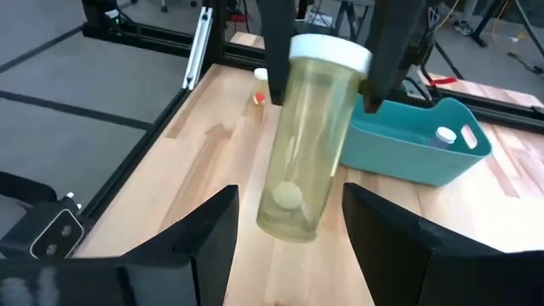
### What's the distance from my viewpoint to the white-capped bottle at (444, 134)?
0.387 m

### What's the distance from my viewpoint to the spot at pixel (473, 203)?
0.387 m

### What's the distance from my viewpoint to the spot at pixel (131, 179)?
0.333 m

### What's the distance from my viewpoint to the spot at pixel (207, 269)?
0.069 m

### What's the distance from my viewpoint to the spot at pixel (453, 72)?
2.809 m

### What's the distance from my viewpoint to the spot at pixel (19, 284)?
0.036 m

